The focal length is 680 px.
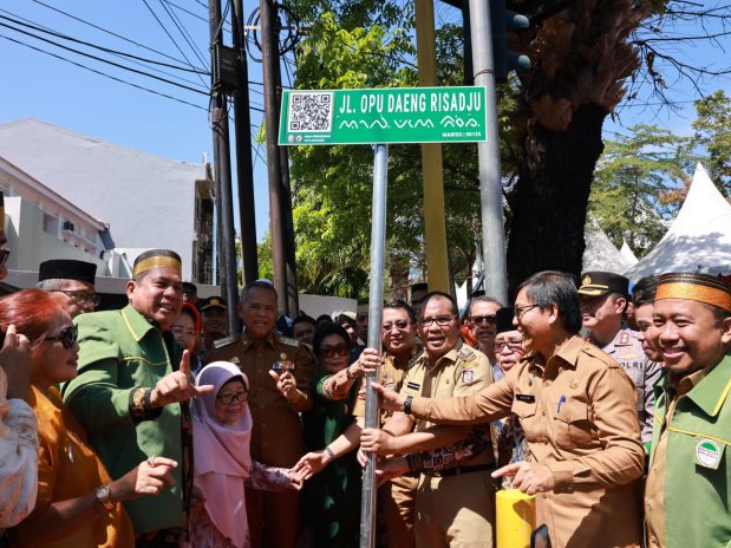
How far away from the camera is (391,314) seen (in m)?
4.50

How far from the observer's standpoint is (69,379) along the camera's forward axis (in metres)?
2.63

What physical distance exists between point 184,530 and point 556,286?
2100mm

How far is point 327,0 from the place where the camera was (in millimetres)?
11084

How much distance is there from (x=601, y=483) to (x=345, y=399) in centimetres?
216

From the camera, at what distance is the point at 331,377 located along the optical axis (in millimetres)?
4290

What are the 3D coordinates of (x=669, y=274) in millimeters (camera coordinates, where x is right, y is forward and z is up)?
(1169, 2645, -2)

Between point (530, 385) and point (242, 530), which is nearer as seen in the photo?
point (530, 385)

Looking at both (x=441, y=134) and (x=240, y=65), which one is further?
(x=240, y=65)

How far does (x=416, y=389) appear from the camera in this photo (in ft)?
12.9

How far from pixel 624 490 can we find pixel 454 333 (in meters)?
1.32

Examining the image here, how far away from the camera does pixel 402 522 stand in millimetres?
4181

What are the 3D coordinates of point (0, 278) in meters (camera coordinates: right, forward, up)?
(-1.07, 1.97, -0.01)

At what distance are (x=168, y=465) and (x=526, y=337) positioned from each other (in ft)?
5.39

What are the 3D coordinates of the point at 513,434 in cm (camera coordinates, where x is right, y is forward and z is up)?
(78, 360, -84)

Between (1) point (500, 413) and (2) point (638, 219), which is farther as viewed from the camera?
(2) point (638, 219)

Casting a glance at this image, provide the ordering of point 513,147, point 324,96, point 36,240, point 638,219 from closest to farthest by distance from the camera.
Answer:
point 324,96, point 513,147, point 36,240, point 638,219

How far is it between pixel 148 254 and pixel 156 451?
1049mm

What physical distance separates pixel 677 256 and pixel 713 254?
62 centimetres

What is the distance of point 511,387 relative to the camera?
3.33 m

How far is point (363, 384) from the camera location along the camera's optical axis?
4.39 m

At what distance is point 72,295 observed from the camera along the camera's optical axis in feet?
12.7

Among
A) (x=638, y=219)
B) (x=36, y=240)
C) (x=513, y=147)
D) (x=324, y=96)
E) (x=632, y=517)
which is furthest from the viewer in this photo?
(x=638, y=219)
